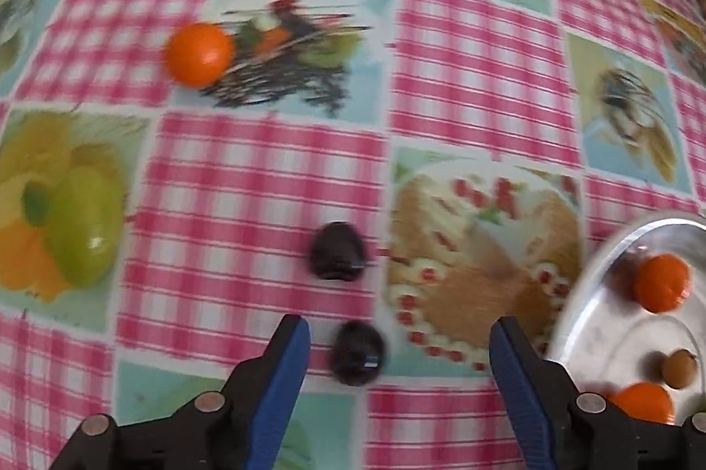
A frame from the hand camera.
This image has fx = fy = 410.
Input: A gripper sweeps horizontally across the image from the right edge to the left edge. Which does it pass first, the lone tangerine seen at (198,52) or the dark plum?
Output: The dark plum.
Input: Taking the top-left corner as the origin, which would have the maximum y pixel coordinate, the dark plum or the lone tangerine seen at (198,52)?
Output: The dark plum.
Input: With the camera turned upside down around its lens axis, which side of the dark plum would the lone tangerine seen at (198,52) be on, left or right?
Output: Right.
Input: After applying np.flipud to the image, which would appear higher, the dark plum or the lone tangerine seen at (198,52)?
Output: The dark plum.
